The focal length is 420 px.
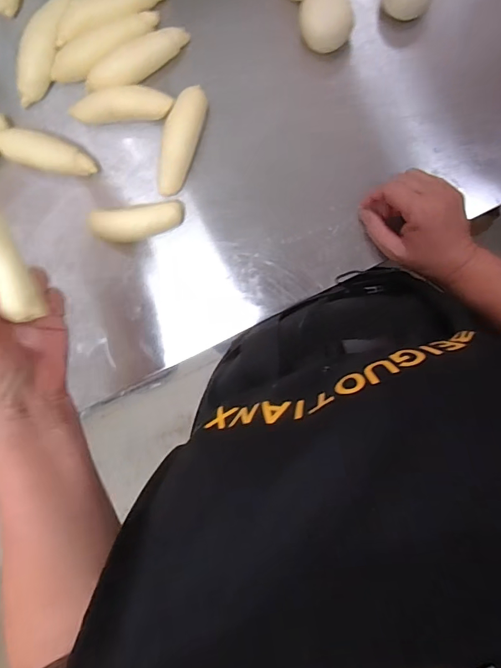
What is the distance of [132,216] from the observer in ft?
1.367

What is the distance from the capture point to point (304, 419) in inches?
9.45

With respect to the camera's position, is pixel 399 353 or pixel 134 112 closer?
pixel 399 353

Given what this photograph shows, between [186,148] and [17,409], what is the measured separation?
0.287 meters

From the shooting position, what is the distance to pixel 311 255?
43.9 cm

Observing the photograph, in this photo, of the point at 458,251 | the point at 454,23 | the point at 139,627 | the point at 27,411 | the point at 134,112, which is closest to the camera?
the point at 139,627

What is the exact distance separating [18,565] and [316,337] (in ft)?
0.869

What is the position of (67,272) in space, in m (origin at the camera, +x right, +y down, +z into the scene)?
(-0.197, -0.074, 0.467)

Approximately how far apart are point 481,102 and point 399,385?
82.4 cm

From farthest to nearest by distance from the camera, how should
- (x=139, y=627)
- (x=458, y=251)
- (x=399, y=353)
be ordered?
(x=458, y=251)
(x=399, y=353)
(x=139, y=627)

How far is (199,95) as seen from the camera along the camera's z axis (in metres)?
0.411

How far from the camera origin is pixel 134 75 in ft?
1.373

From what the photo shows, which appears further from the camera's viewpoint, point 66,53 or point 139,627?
point 66,53

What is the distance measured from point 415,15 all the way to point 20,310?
1.530 feet

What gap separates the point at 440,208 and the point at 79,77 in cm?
40.7

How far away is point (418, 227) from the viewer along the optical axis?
37.4 cm

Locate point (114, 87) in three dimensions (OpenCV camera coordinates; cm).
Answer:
(-14.3, -26.6, 42.1)

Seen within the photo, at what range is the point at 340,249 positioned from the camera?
0.440 meters

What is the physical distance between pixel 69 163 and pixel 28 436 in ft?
0.894

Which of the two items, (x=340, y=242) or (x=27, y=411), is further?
(x=340, y=242)

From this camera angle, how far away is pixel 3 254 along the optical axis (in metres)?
0.299

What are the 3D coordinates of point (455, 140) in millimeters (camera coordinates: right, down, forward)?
(454, -433, 853)

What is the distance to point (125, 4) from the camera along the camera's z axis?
1.324ft
